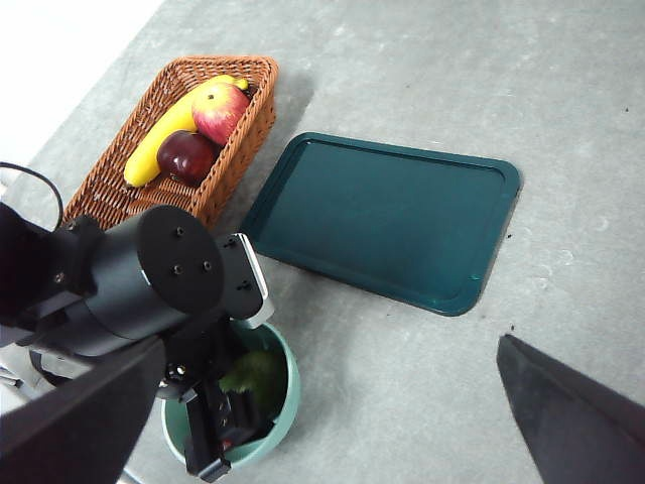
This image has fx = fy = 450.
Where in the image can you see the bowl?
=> (287,399)
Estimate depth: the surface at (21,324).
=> approx. 21.8 centimetres
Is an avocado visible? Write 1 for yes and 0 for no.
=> 1
